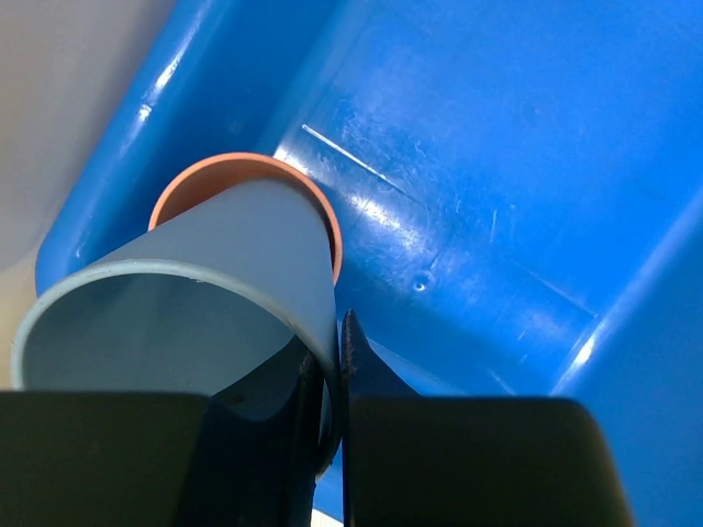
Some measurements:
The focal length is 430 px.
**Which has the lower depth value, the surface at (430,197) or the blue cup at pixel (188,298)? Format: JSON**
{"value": "blue cup at pixel (188,298)"}

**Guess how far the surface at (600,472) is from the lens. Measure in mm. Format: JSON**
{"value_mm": 31}

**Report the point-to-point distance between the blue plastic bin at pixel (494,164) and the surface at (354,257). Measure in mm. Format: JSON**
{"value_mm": 126}

